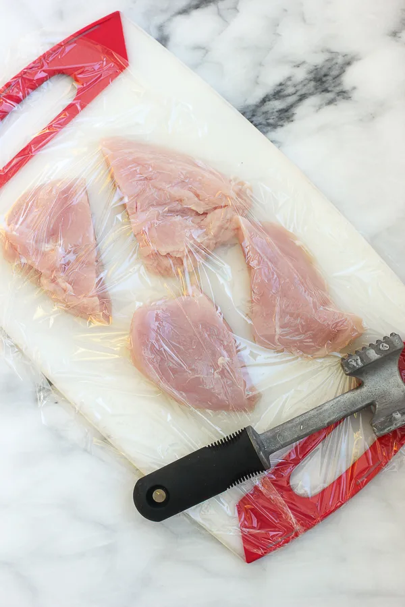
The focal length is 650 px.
- What gripper opening do I need for the raw chicken breast @ (173, 204)? (in meters) Roughly is fine. Number only.
= 0.08
- Range to the hole in cutting board handle @ (333, 455)? (in meters) Roughly is fine. Number only.
= 0.50
- How long is the raw chicken breast @ (173, 204)? (in meters) Roughly is fine. Number only.
= 0.12
